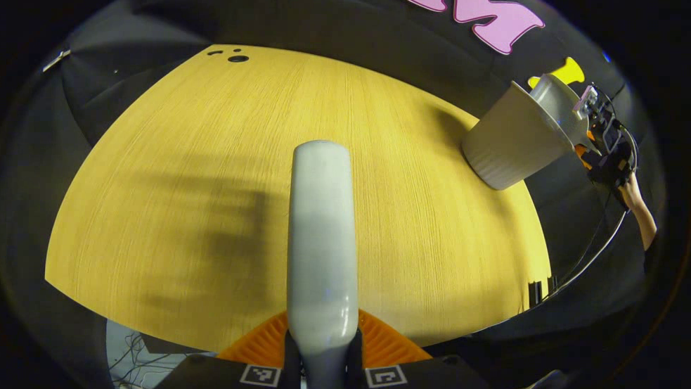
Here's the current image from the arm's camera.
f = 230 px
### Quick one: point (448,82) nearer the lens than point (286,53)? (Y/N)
N

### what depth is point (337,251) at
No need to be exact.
Approximately 11 centimeters.

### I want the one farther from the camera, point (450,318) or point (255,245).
Looks like point (450,318).

